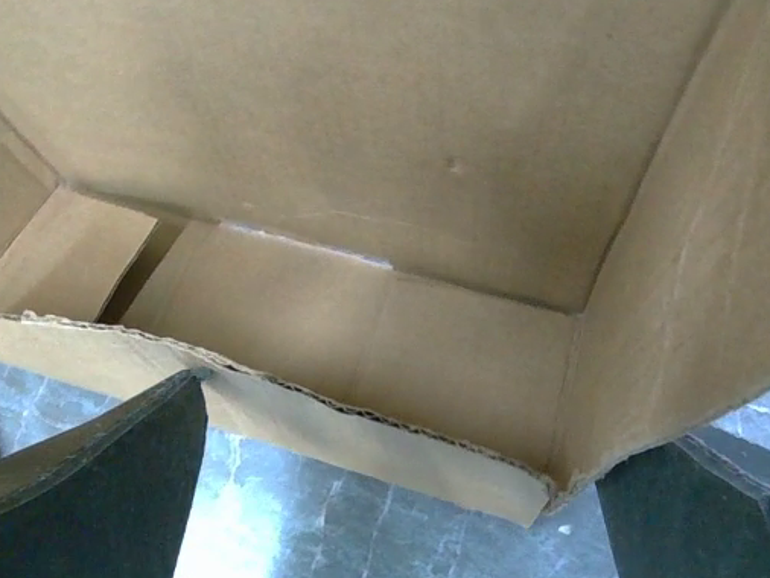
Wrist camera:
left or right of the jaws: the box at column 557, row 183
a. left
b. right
b
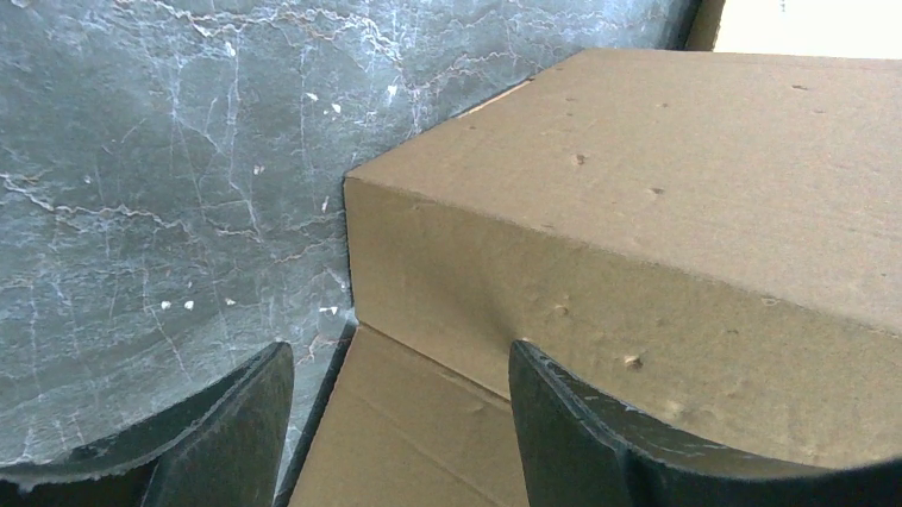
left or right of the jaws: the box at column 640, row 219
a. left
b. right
b
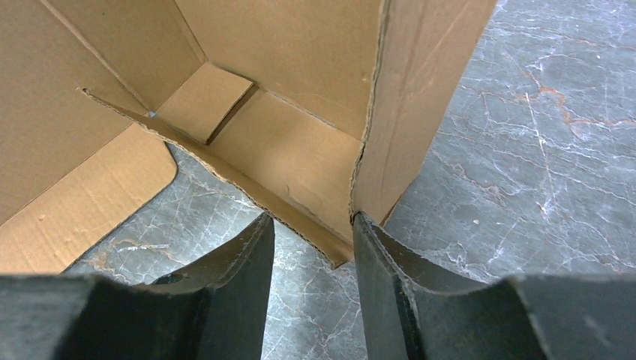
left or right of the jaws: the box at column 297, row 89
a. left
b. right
a
